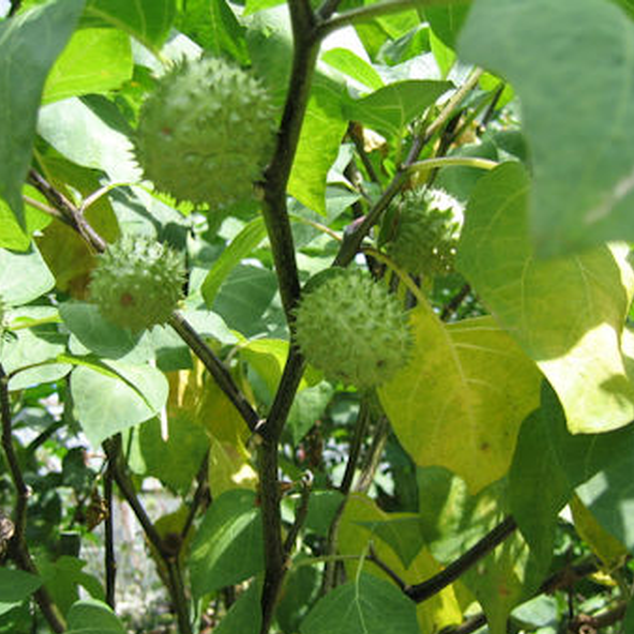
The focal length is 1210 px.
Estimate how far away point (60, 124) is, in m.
0.455
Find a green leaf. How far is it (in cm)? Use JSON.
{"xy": [558, 306], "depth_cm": 37.1}
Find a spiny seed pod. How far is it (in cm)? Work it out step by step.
Position in the image: (205, 132)
Opposite edges: (188, 199), (222, 60)
Size in the image = sqrt((222 - 188)^2 + (199 - 60)^2) = 143 px
True size ≈ 4.1 cm
Depth = focal length * true size / size in the image = 1210 * 4.1 / 143 = 34.7 cm
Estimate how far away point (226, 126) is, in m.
0.347
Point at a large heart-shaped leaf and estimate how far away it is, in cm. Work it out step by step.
Position in the image: (462, 396)
Opposite edges: (456, 323), (473, 490)
Size in the image = sqrt((473 - 456)^2 + (490 - 323)^2) = 168 px
True size ≈ 5.9 cm
Depth = focal length * true size / size in the image = 1210 * 5.9 / 168 = 42.5 cm
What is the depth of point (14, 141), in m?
0.308
